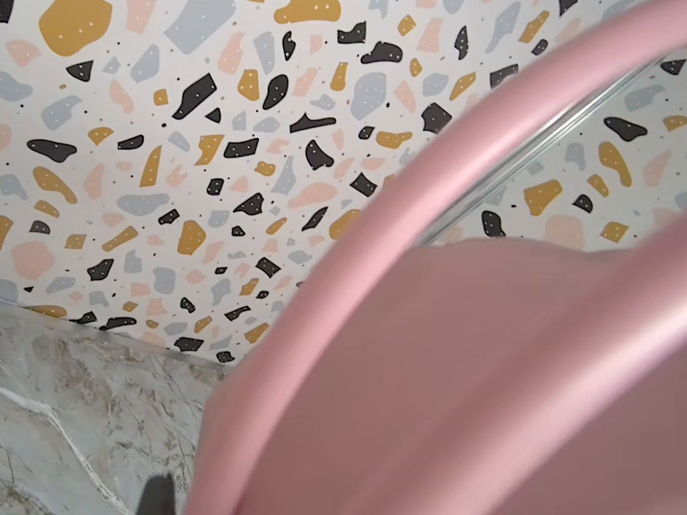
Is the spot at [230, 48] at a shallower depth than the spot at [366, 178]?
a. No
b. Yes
b. Yes
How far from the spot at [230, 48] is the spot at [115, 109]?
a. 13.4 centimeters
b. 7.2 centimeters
a. 13.4 centimeters
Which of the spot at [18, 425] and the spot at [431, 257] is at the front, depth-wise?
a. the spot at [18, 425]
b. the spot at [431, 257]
b. the spot at [431, 257]
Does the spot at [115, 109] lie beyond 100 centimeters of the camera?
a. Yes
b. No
b. No
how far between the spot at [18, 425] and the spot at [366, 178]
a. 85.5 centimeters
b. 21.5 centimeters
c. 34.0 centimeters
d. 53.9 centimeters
d. 53.9 centimeters
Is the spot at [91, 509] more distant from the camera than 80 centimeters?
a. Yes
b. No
b. No
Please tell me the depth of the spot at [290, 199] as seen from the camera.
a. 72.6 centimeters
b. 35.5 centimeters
a. 72.6 centimeters
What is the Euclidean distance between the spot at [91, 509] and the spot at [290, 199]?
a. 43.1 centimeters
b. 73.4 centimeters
a. 43.1 centimeters
